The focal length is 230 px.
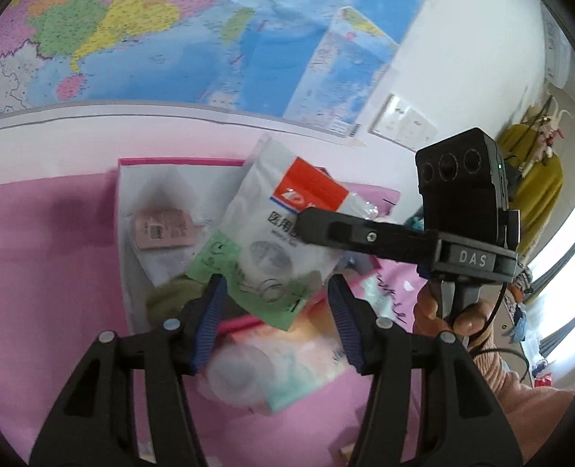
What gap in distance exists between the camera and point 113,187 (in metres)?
0.223

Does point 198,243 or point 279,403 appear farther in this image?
point 198,243

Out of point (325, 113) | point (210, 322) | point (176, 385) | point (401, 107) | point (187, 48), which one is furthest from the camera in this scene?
point (401, 107)

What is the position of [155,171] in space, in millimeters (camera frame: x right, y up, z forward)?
(-141, 66, 211)

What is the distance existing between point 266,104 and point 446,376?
30.3 centimetres

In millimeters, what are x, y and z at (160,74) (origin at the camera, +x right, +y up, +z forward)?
(-128, 161, 167)

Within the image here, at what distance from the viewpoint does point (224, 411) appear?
173 mm

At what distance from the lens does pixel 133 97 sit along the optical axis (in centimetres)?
17.0

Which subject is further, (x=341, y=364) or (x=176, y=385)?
(x=341, y=364)

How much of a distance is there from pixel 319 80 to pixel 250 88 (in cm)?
9.6

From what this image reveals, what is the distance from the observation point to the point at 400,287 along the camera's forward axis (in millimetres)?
412

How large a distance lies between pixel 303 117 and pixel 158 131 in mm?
195

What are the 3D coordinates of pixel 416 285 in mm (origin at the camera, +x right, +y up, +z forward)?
(282, -117, 440)

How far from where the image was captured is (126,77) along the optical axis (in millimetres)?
148

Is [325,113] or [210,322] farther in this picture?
[325,113]

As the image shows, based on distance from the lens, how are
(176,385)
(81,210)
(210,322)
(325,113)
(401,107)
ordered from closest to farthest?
1. (176,385)
2. (210,322)
3. (81,210)
4. (325,113)
5. (401,107)

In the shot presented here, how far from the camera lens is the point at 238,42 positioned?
0.574 ft

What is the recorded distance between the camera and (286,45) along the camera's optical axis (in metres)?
0.198

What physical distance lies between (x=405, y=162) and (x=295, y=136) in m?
0.355

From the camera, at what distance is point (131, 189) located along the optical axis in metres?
0.213

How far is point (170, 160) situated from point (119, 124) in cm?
8.3

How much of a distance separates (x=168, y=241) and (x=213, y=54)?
21.0cm

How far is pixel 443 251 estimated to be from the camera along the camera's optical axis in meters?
0.091
